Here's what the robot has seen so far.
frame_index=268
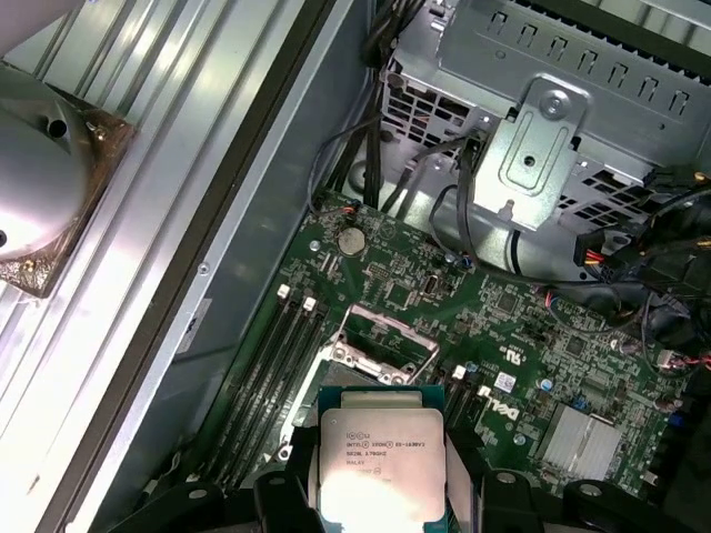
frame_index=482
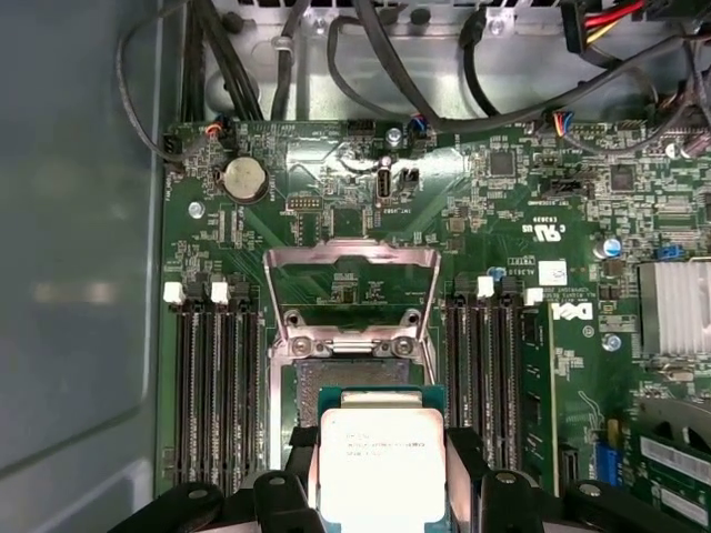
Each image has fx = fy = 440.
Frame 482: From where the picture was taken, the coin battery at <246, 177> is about 20.4 cm away.
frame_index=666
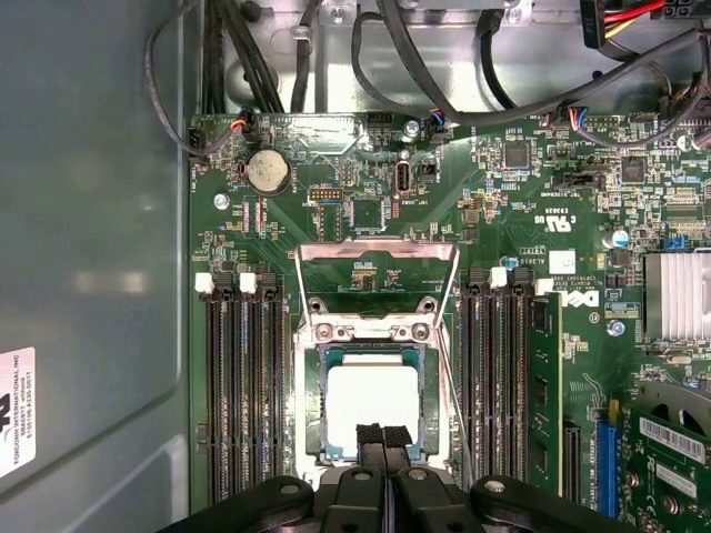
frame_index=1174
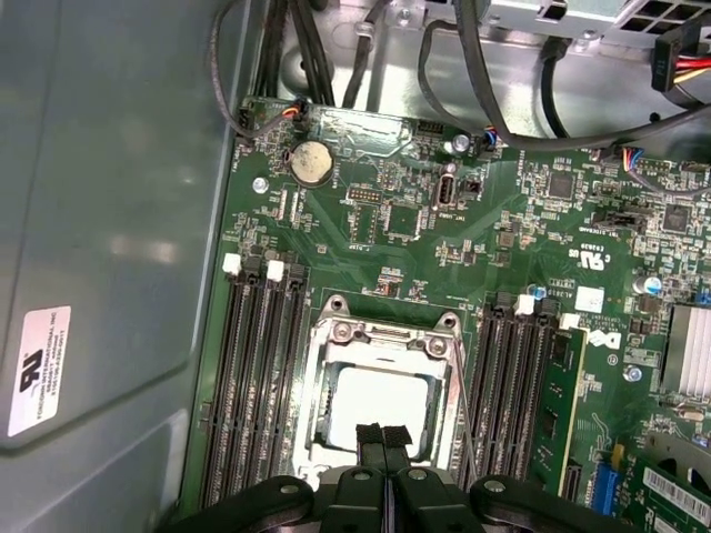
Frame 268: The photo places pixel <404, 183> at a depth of 34.7 cm.
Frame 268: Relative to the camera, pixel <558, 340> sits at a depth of 32.1 cm.
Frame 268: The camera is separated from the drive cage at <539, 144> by 24.9 cm.
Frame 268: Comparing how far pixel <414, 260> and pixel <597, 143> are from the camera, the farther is pixel <414, 260>.
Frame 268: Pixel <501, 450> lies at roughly 31.5 cm from the camera.
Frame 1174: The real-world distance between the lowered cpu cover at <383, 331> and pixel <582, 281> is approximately 10.1 cm.
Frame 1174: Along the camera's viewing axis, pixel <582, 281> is 21.4 cm out.
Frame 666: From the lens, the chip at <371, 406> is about 20.7 cm away.
